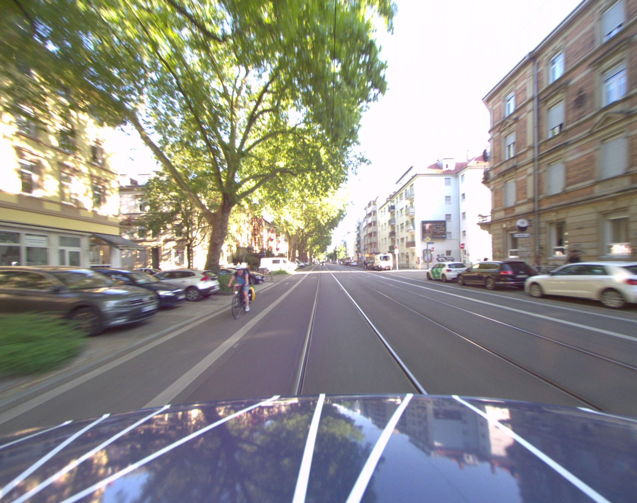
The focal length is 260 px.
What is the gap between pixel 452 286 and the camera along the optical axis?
16.5 m

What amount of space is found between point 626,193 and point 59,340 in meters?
21.4

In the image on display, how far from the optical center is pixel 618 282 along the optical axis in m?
7.38

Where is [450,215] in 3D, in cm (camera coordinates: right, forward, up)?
(1997, 3885, 541)

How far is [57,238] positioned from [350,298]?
19.6 metres

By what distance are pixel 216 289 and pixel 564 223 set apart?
21.6 metres

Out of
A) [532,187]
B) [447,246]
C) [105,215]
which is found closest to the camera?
[532,187]

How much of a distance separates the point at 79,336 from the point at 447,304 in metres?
10.9

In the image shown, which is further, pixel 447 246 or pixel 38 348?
pixel 447 246

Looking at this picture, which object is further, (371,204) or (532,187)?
(371,204)

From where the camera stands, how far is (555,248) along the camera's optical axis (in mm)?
16559

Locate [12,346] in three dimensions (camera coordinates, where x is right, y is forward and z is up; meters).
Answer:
(-4.71, 4.00, -1.47)

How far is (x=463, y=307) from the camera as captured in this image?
28.6 feet

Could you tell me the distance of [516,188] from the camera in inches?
762

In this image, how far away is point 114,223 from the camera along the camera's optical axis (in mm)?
21957

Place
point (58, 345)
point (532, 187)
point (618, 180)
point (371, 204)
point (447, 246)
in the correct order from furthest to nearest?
1. point (371, 204)
2. point (447, 246)
3. point (532, 187)
4. point (618, 180)
5. point (58, 345)

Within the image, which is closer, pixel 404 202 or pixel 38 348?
pixel 38 348

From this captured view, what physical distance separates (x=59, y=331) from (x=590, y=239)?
873 inches

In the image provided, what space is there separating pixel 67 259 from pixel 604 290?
27583mm

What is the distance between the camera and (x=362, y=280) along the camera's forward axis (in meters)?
20.9

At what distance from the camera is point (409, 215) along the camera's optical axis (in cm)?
4190

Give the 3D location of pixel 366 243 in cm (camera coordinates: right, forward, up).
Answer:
(1454, 7659, 237)

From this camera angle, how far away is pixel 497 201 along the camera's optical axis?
21484 millimetres
